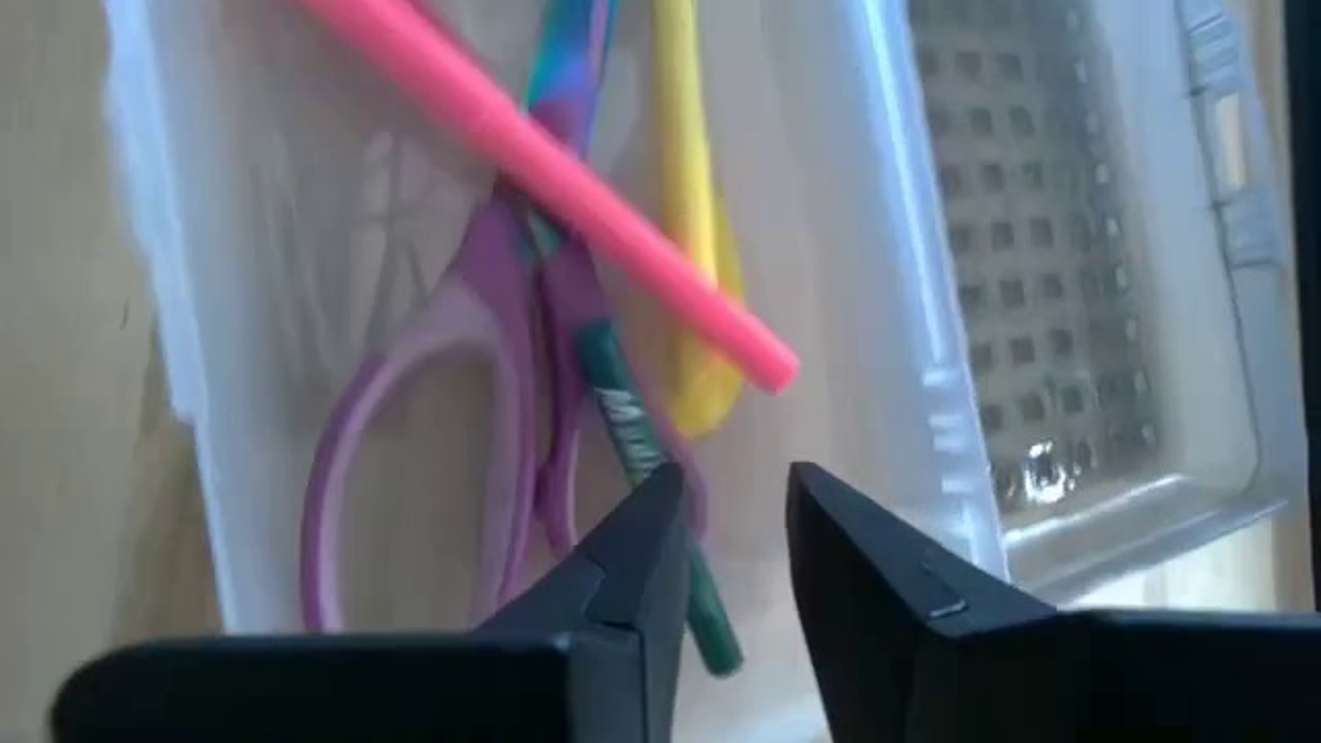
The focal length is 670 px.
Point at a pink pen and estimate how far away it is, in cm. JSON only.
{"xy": [428, 65], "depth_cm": 12.0}
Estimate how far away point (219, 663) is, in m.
0.035
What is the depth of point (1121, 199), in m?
0.215
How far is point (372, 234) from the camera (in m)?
0.128
